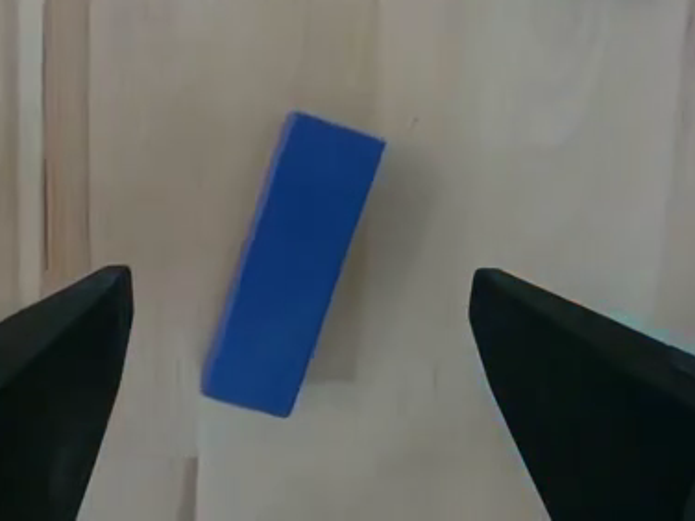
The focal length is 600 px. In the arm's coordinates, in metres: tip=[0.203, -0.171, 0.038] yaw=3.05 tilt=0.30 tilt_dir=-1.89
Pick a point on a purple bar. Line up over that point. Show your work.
Purple bar: pixel (294, 263)
Where the gripper would land: (287, 259)
Offset right in the picture ≈ 0.002 m
Offset up in the picture ≈ -0.001 m
Picture right, in the arm's axes = (cos(yaw), sin(yaw)) = (cos(3.05), sin(3.05)) = (-0.996, 0.091)
Picture up, in the arm's axes = (-sin(yaw), cos(yaw)) = (-0.091, -0.996)
Move = offset right · picture right + offset up · picture up = 0.002 · (-0.996, 0.091) + (-0.001) · (-0.091, -0.996) = (-0.002, 0.001) m
Goal = tip + move = (0.203, -0.171) + (-0.002, 0.001) = (0.201, -0.170) m
Distance to move = √((-0.002)² + 0.001²) = 0.002 m
Lined up already (within 0.02 m)? 0.002 < 0.02, so yes
